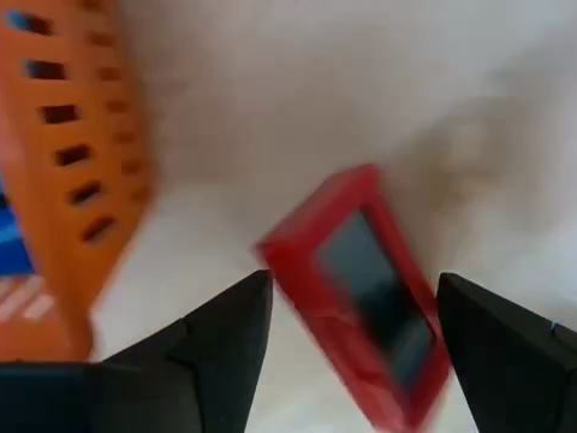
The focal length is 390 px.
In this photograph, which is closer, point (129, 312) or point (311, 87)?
point (311, 87)

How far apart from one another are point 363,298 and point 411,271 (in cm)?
2.0

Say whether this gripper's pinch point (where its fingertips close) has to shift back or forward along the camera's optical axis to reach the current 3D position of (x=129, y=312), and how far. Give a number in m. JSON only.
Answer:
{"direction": "forward", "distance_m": 0.023}

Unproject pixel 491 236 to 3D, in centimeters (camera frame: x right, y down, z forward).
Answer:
(6.0, 0.6, 11.0)

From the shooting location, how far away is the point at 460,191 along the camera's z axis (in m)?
0.106

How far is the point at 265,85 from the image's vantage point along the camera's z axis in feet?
0.334

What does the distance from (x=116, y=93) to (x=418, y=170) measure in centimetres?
8.0

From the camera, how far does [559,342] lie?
62mm

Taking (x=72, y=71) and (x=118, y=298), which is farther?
(x=118, y=298)

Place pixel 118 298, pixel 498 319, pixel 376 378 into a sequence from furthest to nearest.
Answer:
pixel 118 298 > pixel 376 378 > pixel 498 319

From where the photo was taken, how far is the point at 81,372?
0.036 meters

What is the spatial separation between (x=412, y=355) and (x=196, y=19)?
0.106m

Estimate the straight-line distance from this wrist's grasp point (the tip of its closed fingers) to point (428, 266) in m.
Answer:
0.026

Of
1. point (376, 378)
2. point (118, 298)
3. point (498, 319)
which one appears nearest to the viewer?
point (498, 319)

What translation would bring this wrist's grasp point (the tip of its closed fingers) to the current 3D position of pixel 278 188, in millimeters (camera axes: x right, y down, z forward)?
(-21, -28, 3)

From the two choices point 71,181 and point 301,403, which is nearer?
point 71,181

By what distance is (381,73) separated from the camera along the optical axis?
9.8 cm

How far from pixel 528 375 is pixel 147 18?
0.114m

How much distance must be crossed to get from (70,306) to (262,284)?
4.0cm

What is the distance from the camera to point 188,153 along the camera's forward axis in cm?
11.0

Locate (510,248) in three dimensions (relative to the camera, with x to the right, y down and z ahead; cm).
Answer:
(6.6, 0.9, 11.1)

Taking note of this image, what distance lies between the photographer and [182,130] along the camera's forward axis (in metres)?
0.108

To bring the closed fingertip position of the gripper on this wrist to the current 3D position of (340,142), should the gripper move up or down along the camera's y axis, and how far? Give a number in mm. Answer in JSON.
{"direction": "up", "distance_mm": 40}

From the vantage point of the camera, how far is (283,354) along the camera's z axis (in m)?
0.131

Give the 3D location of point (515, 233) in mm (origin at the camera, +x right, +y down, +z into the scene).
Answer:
(67, 5, 109)

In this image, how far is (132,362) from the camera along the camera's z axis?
0.195ft
